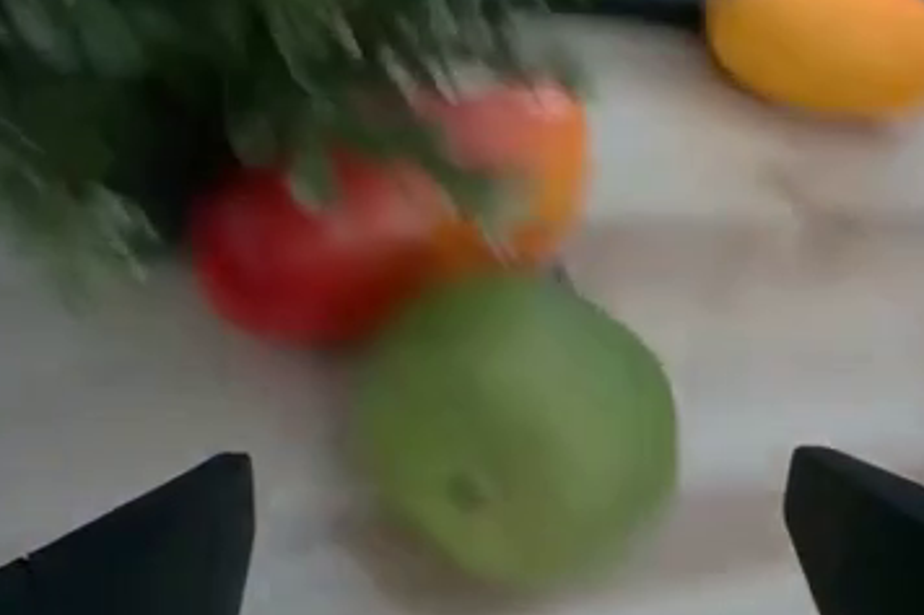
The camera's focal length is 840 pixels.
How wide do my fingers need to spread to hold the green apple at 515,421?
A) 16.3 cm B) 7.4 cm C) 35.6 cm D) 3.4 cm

B

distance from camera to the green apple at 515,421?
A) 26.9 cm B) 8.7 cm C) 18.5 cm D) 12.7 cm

C

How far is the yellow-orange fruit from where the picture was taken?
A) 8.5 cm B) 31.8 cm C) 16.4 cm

B

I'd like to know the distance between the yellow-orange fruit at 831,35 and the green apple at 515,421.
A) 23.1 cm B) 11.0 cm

A

